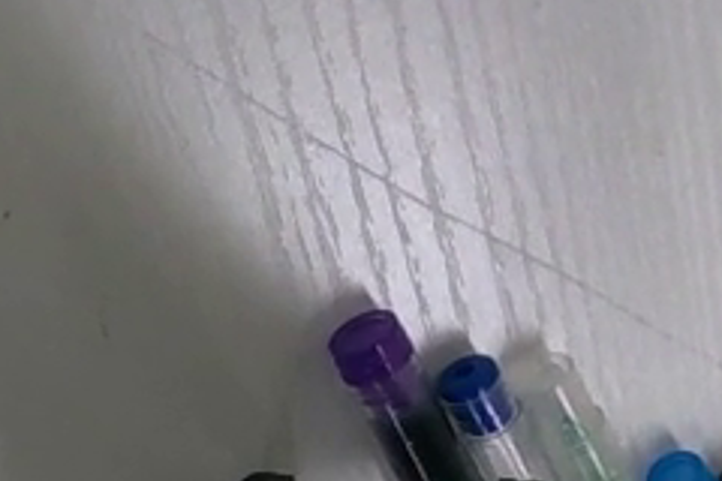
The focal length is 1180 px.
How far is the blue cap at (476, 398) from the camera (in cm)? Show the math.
Physical size ≈ 1.1 cm
Edges: (457, 359), (495, 435)
Apparent size = √((495 − 457)² + (435 − 359)²) = 85 px
Depth = focal length × physical size ÷ apparent size = 1180 × 1.1 ÷ 85 = 15.3 cm
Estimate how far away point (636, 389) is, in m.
0.168
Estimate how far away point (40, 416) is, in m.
0.135
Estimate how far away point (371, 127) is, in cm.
13.8
